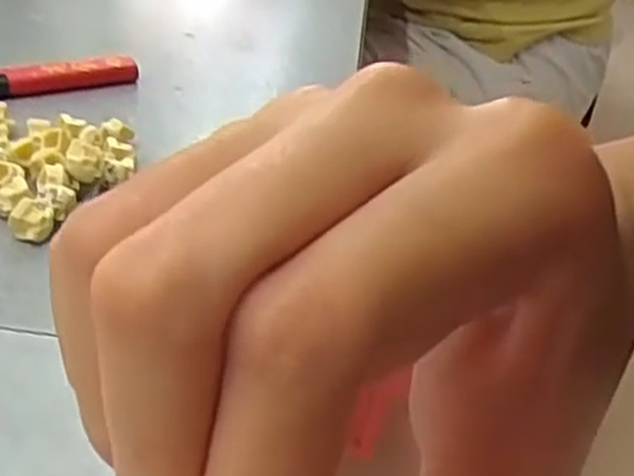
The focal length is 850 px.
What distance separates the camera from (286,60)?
492 millimetres

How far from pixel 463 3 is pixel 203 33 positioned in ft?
1.526

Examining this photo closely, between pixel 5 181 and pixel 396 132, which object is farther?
pixel 5 181

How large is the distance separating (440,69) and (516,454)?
2.685ft

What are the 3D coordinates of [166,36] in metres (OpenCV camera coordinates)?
(-0.093, -0.125, 0.519)

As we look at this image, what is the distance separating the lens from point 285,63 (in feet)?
1.616

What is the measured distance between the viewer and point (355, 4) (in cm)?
64.8

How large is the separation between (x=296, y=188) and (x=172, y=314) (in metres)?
0.022

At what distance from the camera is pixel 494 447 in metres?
0.127

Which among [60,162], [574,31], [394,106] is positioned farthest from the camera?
[574,31]

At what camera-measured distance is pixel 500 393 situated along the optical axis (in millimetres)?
127

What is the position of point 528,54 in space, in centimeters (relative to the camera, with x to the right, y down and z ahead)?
(23.2, -20.2, 93.3)

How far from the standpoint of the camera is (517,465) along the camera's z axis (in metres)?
0.127

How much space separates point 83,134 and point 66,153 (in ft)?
0.048

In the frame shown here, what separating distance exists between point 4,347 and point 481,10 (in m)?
0.730

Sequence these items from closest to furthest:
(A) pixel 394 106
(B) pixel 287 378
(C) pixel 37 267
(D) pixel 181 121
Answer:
(B) pixel 287 378 < (A) pixel 394 106 < (C) pixel 37 267 < (D) pixel 181 121

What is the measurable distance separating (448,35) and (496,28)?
51mm

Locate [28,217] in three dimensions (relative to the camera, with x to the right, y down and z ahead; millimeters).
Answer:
(-111, -8, 324)

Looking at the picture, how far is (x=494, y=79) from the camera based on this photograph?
0.935 m

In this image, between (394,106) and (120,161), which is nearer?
(394,106)

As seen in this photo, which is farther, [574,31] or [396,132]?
[574,31]

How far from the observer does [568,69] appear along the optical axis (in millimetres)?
966

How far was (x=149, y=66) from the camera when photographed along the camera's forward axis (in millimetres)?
468
